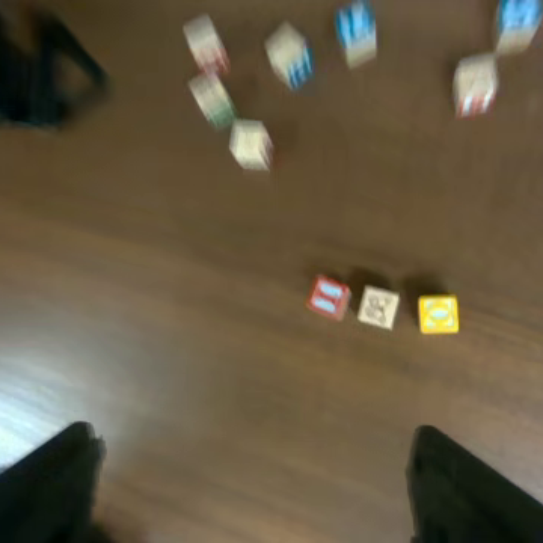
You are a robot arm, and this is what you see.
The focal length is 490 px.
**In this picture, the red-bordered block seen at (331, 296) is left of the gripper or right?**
right

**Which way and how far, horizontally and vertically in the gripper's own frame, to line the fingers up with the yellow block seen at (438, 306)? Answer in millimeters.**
160 to the right, then 133 down

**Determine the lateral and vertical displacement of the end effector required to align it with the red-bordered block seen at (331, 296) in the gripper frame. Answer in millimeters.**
72 to the right, then 139 down

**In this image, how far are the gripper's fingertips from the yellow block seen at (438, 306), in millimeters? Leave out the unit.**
365

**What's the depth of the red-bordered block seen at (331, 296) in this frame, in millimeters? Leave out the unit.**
452

